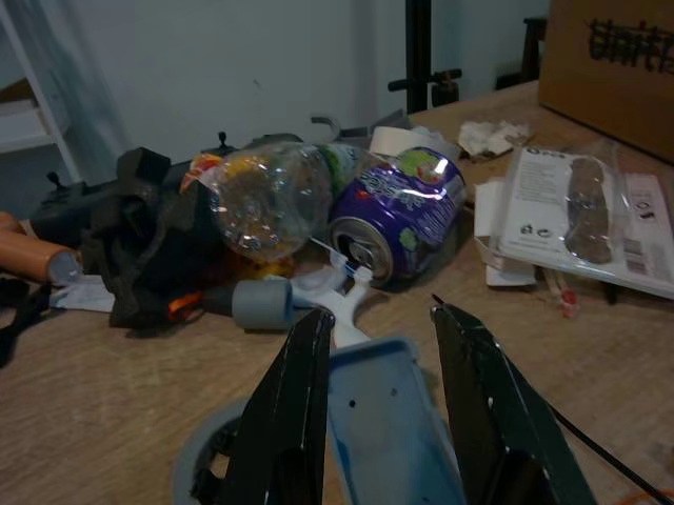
(1) Next: point (611,316) or point (45,241), which is closer to the camera? Answer in a sentence.
Solution: Checking point (611,316) against point (45,241), the one with less depth is point (611,316).
(2) Give me the direct distance from point (45,241) to point (361,317). No need to be exact. Answer in a sentence.
Solution: The real-world distance between point (45,241) and point (361,317) is approximately 0.27 metres.
(3) Quick one: depth of point (250,345)? No need to be exact. Answer in a sentence.
Solution: The camera sees point (250,345) at a depth of 0.23 metres.
(4) I need to know which is nearer the camera, point (586,182) or point (360,445). Answer in a sentence.
Solution: Looking at point (586,182) and point (360,445), what sits nearer the lens is point (360,445).
